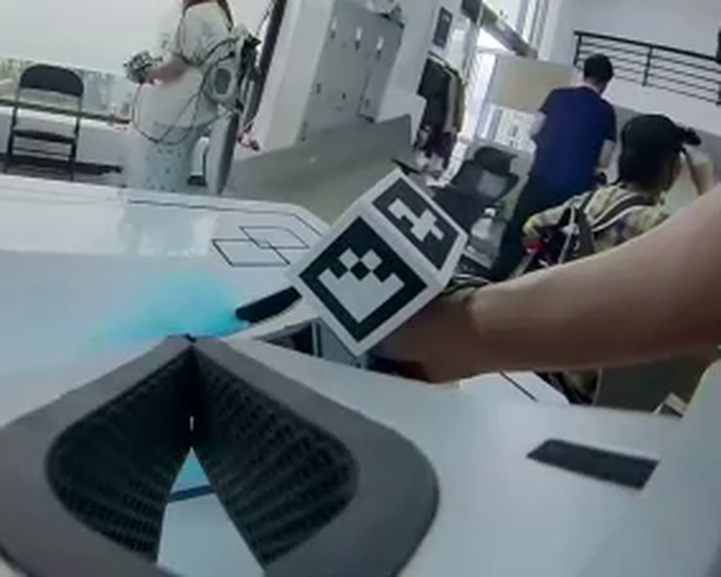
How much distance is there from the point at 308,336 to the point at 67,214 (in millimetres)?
349

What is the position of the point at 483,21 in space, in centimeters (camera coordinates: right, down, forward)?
(205.1, -349.0, 490.3)

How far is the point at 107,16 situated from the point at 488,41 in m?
5.25

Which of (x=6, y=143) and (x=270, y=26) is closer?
(x=6, y=143)

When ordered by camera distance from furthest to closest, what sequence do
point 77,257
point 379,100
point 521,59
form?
point 521,59 → point 379,100 → point 77,257

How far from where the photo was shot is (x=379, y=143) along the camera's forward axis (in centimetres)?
346.8

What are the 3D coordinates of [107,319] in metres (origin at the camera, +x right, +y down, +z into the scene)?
(-0.207, 0.040, 0.292)

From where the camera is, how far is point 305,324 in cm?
27.1

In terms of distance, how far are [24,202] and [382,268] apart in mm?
439

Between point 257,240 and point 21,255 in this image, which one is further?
point 257,240

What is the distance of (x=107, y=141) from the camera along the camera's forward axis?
2254 mm

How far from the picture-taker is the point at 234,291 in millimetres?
427

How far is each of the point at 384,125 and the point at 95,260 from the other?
3.52 meters

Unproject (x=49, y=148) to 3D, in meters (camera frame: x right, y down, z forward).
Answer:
(-2.101, -0.859, 1.936)

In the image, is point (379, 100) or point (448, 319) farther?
point (379, 100)

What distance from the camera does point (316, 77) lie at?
278.9 cm

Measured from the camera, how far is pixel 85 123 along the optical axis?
211.6 centimetres

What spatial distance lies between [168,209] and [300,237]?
22.2 centimetres

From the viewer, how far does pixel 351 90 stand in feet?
10.27

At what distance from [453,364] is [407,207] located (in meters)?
0.10

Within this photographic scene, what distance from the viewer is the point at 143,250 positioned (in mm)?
403

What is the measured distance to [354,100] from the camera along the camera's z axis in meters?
3.21

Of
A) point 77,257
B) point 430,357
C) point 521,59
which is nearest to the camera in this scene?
point 430,357
